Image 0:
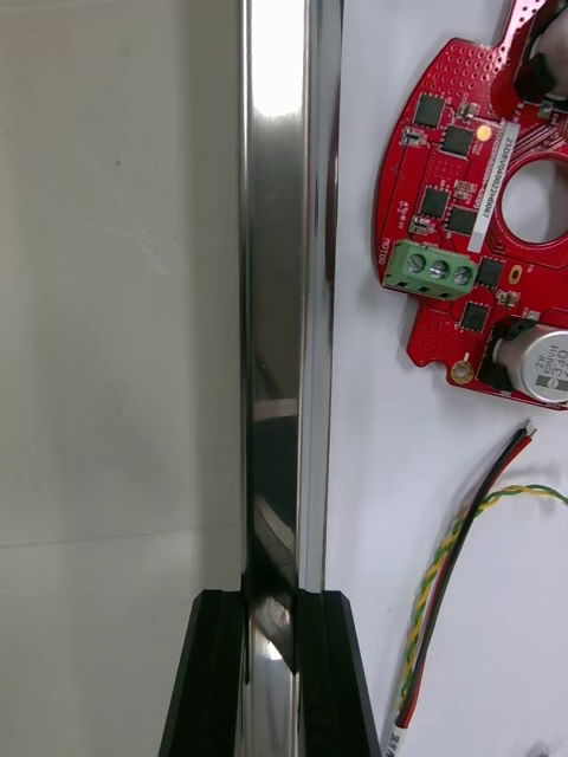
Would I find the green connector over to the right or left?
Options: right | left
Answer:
right
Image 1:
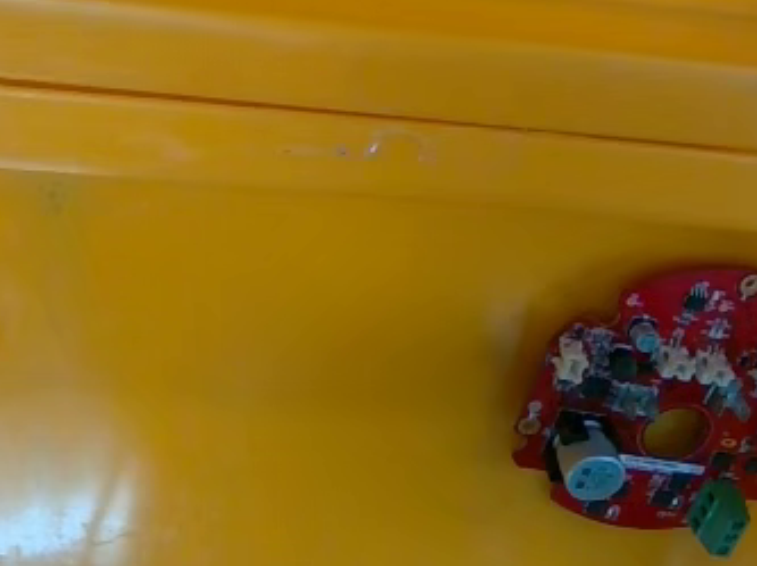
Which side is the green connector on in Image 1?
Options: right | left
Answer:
right
